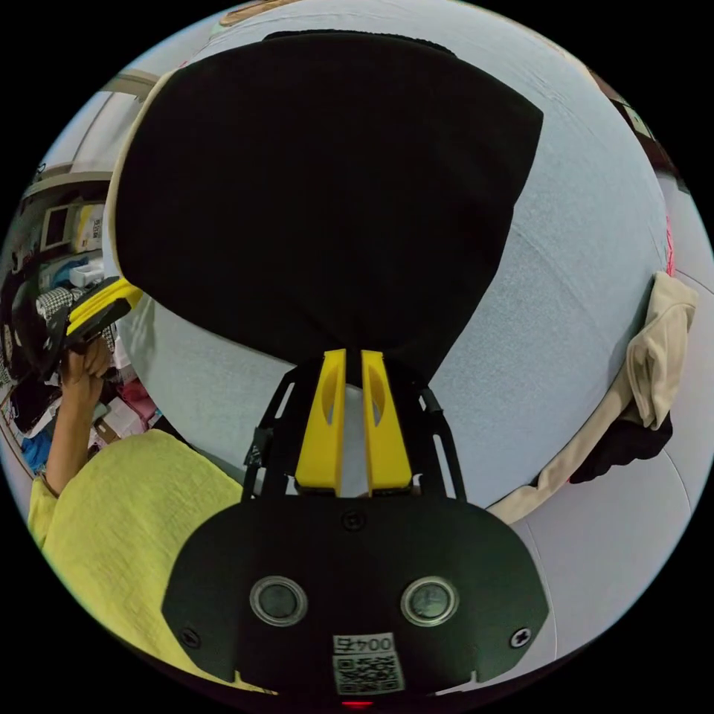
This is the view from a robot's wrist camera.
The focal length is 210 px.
Depth-wise, which is further back, the surface at (340, 216) or the surface at (279, 332)? surface at (279, 332)
Depth-wise, which is further back, the surface at (225, 250) or the surface at (201, 446)? surface at (201, 446)
Depth-wise, which is further back, the surface at (352, 319) or the surface at (498, 416)? surface at (498, 416)
Give me the depth of the surface at (302, 286). (Unit: centimetres) Number only. 17.6
